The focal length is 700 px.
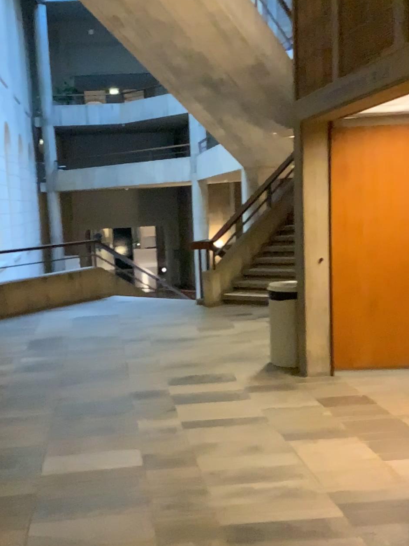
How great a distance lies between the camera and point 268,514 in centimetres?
334

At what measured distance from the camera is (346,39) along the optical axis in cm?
506

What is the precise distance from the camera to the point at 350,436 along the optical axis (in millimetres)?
4413

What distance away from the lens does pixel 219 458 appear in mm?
4070

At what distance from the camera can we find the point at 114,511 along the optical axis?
11.2ft

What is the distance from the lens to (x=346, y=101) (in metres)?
4.62

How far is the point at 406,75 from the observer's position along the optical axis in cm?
377
